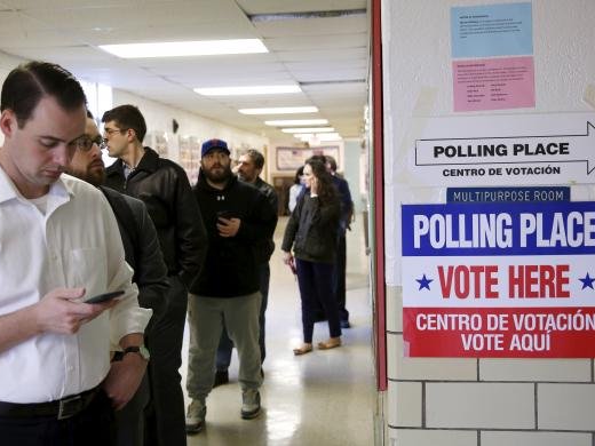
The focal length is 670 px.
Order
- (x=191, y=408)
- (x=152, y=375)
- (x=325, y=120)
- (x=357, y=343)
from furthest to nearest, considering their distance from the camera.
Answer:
1. (x=325, y=120)
2. (x=357, y=343)
3. (x=191, y=408)
4. (x=152, y=375)

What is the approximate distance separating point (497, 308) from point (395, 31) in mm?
689

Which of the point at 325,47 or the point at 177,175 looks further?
the point at 325,47

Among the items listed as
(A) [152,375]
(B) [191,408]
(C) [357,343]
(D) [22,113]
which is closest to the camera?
(D) [22,113]

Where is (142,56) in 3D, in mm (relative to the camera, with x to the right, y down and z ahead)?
(-1302, -1398, 5615)

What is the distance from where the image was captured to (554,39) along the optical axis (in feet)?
5.08

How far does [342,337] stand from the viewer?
219 inches

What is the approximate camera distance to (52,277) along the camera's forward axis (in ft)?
4.89

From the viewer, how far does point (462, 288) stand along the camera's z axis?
1607 mm

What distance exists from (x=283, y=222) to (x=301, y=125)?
17.1 feet

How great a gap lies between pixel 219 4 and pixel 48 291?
2784 mm

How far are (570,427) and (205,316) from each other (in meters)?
2.39

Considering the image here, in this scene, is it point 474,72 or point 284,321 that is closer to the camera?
point 474,72

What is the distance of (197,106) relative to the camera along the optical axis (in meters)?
9.90

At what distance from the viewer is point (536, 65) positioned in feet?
5.10

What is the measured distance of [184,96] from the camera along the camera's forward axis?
8515 mm

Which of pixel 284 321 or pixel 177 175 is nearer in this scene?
pixel 177 175

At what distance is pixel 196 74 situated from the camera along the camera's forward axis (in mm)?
6710

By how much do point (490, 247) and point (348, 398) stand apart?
2660 millimetres

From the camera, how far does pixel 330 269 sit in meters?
5.04

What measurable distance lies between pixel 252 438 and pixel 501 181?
2.35 m

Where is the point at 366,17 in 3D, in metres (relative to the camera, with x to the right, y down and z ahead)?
(0.44, -1.30, 4.26)

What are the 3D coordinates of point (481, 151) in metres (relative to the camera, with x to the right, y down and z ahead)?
(0.42, -0.17, 1.57)
